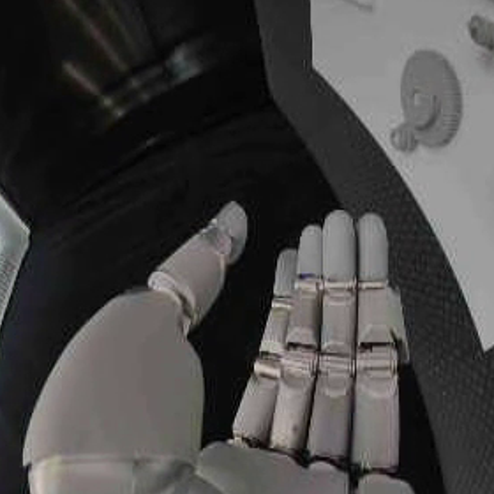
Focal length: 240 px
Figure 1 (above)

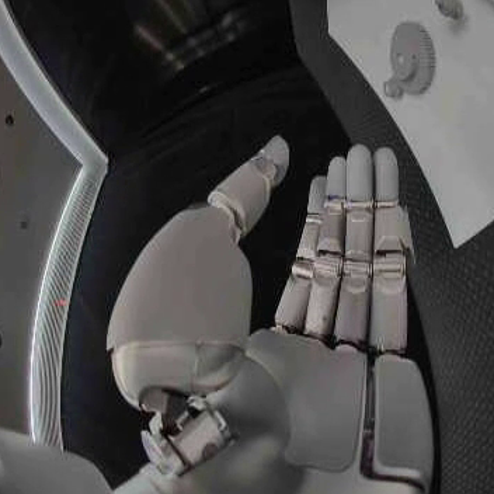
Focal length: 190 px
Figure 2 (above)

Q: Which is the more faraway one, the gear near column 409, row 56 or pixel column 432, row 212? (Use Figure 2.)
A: Looks like pixel column 432, row 212.
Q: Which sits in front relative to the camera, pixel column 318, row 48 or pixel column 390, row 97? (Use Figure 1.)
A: pixel column 390, row 97
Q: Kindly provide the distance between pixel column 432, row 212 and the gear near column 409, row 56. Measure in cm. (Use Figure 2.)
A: I get 14.0 cm.
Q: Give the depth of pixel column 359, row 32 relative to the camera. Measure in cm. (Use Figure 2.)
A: Roughly 16.2 cm.
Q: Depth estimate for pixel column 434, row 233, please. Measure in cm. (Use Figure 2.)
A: It's roughly 15.7 cm from the lens.
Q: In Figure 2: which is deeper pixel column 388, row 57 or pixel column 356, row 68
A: Pixel column 356, row 68, it's more distant.
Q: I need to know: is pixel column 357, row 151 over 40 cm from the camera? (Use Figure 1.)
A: No.
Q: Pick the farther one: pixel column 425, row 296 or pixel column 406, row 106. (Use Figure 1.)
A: Pixel column 425, row 296 is deeper.
